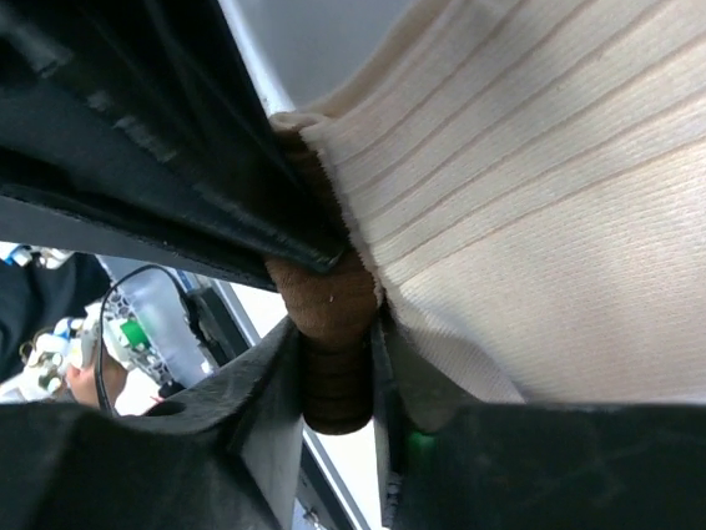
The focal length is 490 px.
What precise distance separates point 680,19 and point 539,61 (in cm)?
2.0

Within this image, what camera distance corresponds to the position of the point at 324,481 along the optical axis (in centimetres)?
33.3

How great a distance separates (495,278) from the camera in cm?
11.0

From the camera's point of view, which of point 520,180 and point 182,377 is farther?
point 182,377

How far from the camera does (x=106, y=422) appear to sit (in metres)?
0.041

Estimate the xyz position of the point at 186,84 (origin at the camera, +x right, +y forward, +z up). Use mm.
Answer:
(-27, 79, 29)

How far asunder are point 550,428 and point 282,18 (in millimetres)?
123

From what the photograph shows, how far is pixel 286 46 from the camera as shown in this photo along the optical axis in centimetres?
13.0

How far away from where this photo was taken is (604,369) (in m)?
0.104

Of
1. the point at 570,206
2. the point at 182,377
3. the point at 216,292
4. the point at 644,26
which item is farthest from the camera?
the point at 182,377

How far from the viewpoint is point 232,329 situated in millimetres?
313

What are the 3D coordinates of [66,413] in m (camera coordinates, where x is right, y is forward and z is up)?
(-0.021, 0.037, -0.011)

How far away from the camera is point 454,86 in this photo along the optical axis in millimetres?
90

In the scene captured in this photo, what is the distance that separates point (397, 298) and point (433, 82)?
2.02 inches

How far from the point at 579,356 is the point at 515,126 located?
5.4 cm

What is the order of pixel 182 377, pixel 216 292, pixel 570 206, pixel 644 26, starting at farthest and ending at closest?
pixel 182 377 → pixel 216 292 → pixel 570 206 → pixel 644 26

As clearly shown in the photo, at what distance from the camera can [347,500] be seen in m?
0.320

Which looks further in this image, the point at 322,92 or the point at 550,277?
the point at 322,92

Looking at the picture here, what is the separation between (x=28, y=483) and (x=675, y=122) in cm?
8.3

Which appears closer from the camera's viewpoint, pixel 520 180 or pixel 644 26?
pixel 644 26

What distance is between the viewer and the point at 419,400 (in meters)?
0.078

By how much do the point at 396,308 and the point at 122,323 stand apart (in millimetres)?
780

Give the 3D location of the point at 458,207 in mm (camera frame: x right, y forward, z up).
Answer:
(22, 100, 12)
